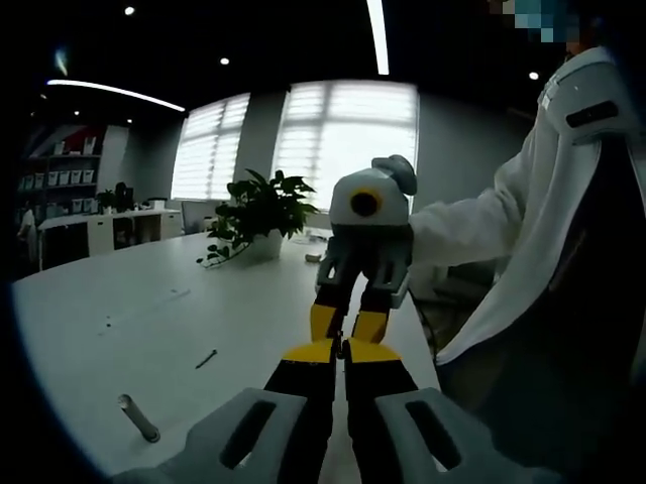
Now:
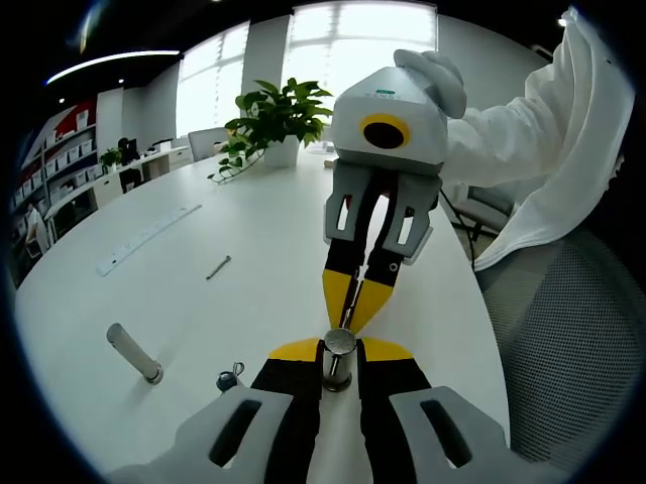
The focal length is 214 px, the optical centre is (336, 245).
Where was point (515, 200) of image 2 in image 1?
[495, 272]
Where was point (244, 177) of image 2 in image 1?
[231, 266]
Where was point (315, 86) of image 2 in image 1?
[300, 181]
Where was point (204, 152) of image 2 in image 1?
[194, 223]
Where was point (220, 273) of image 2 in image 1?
[208, 364]
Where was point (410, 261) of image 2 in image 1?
moved
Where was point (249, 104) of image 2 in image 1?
[239, 192]
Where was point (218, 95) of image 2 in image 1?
[214, 165]
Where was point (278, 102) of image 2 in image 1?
[265, 193]
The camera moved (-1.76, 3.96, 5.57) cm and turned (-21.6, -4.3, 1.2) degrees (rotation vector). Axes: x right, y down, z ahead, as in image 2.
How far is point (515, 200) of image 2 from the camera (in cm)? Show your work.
Same point in image 1: (495, 272)
Lens distortion: too large to triangulate
Depth by eye: about 151.0 cm
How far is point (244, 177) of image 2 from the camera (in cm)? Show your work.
Same point in image 1: (231, 266)
Lens distortion: too large to triangulate
Depth by eye: about 63.3 cm
